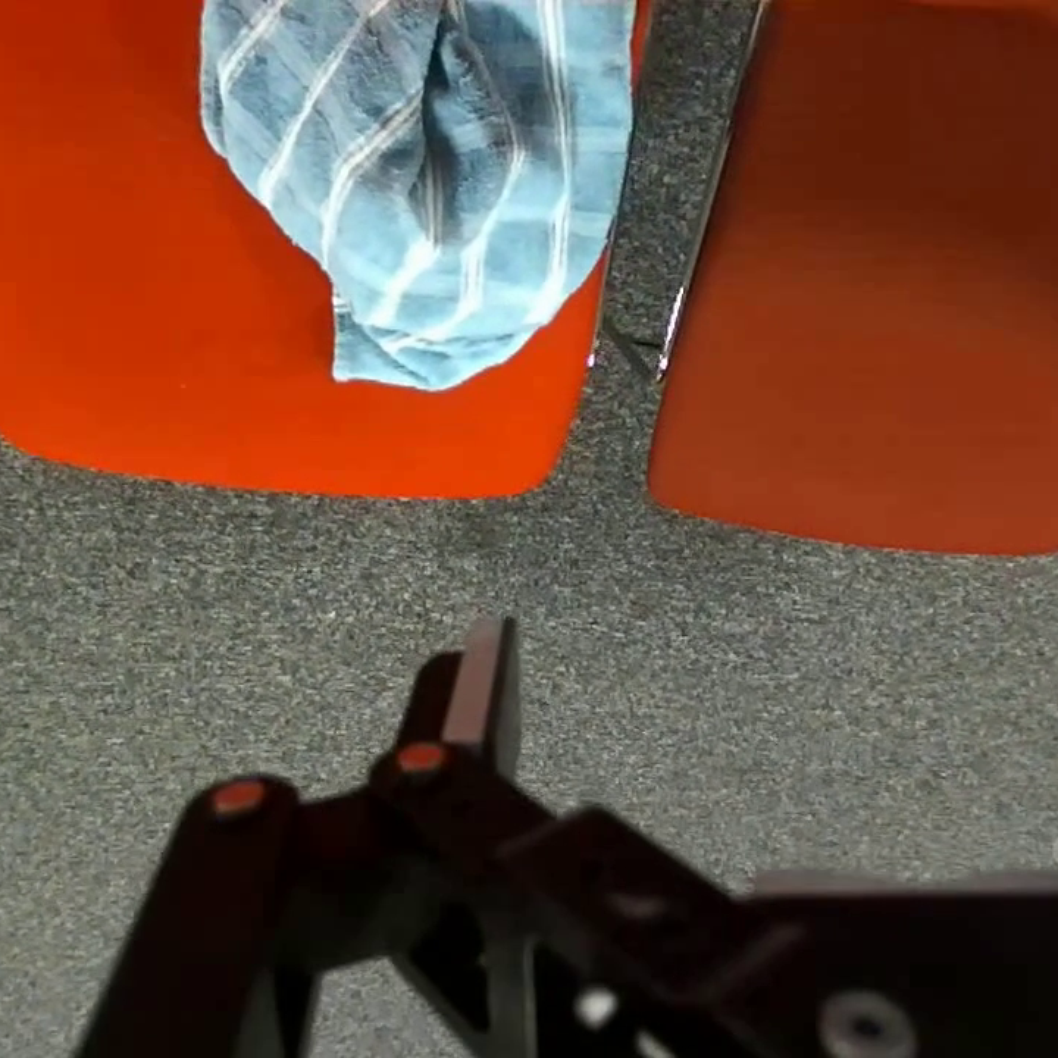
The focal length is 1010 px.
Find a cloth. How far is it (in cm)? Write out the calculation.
Pixel: (428, 206)
Edge pixels: (252, 196), (619, 196)
Apparent span = 619 - 252 = 367 px
Physical span ≈ 22.7 cm
Depth = focal length × physical span / apparent span = 1010 × 22.7 / 367 = 62.5 cm
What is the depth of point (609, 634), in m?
1.473
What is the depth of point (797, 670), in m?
1.559
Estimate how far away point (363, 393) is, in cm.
72.3
